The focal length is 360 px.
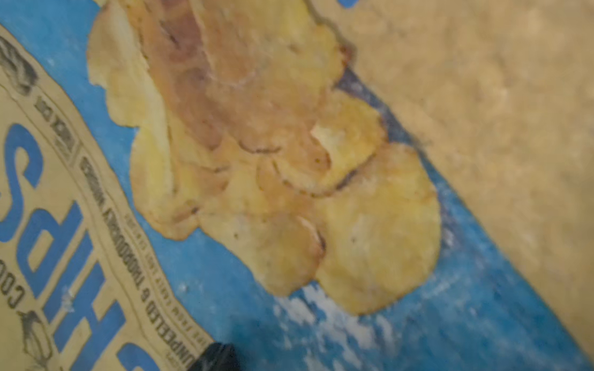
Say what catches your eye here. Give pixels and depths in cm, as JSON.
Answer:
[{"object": "tan CHIPS bag", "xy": [534, 50], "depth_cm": 4.6}]

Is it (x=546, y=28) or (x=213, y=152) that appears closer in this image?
(x=546, y=28)

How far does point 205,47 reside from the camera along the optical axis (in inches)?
3.01

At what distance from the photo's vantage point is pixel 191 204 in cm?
9.2

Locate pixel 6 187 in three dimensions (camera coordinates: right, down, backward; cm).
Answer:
(-9.6, 0.0, -13.5)

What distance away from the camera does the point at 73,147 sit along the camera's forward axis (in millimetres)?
111

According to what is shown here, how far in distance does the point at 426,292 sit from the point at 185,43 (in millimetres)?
69

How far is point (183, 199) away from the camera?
0.093 meters

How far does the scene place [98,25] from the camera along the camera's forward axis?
0.092m

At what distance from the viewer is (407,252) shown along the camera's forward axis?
0.066 m

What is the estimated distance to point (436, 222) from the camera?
0.204 feet

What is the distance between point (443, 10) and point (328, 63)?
0.022m

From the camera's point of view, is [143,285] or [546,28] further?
[143,285]

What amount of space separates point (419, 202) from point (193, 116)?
52 millimetres

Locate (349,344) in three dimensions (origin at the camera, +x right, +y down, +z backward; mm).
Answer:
(12, 32, -81)

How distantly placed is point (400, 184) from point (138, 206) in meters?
0.073

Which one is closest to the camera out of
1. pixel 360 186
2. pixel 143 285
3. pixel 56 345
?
pixel 360 186

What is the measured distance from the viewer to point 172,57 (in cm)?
8.2
